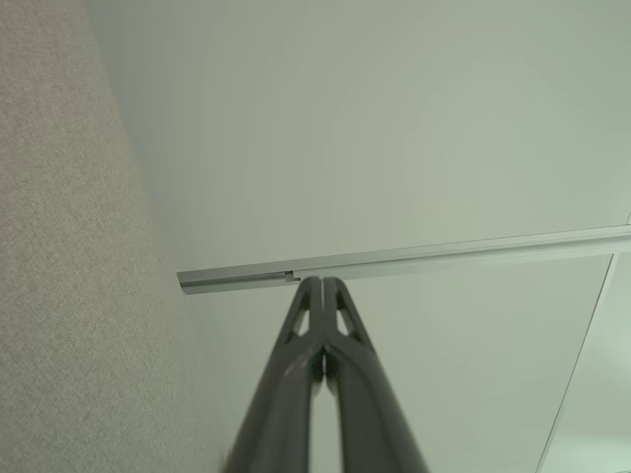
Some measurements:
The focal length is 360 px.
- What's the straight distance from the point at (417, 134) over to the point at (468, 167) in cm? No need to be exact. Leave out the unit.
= 9
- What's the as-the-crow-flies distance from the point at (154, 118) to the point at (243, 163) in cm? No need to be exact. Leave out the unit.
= 14
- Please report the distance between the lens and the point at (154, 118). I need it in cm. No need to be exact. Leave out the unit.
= 51
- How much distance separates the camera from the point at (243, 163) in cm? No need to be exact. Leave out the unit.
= 52
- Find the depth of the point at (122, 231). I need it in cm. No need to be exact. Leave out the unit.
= 30
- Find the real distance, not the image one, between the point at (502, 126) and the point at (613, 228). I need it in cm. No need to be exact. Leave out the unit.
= 28
